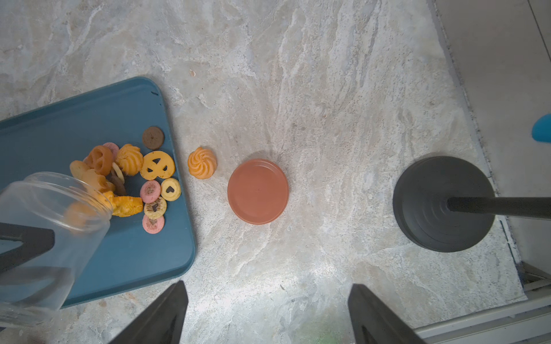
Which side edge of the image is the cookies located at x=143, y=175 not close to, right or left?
Right
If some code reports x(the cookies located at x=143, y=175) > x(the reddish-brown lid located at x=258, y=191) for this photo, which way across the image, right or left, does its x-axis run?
Left
